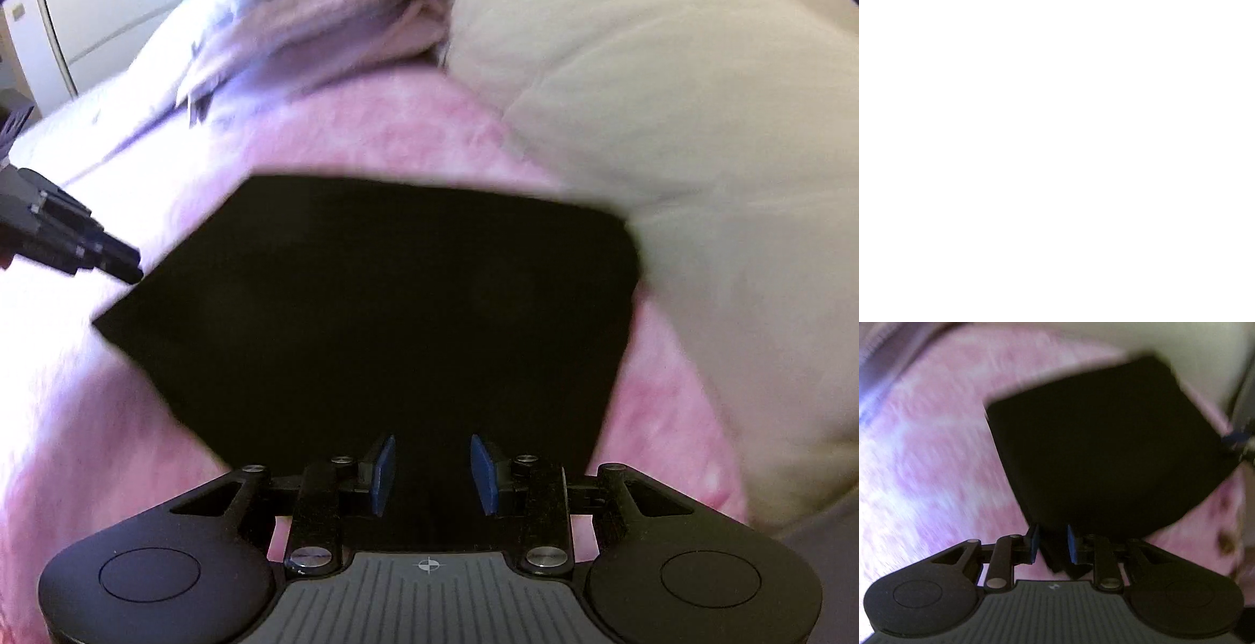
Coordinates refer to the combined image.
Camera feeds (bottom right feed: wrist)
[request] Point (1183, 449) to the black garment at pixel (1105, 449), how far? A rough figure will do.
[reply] About 12 centimeters
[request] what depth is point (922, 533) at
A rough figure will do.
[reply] About 18 centimeters
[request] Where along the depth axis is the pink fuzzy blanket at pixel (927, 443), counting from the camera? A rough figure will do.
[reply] About 22 centimeters
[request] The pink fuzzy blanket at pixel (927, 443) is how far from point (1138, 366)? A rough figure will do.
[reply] About 34 centimeters
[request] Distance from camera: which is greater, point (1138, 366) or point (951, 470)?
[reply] Point (1138, 366)
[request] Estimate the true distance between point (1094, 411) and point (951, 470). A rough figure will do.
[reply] About 19 centimeters
